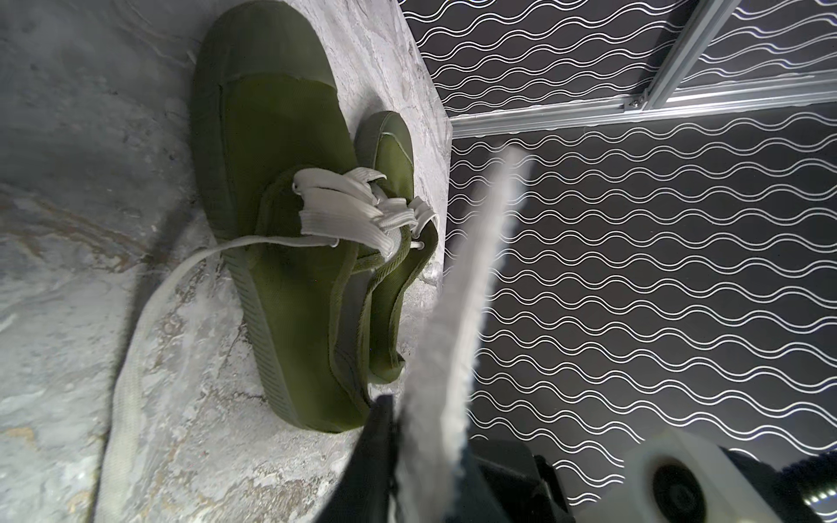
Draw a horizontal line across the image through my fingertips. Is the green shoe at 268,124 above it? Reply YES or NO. YES.
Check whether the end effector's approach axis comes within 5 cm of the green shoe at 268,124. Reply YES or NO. NO.
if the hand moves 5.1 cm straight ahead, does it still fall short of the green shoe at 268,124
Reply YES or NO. YES.
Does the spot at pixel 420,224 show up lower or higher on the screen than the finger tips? Higher.
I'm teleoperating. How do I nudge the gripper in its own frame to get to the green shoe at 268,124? Left 7.9 cm / up 7.2 cm / forward 11.0 cm.
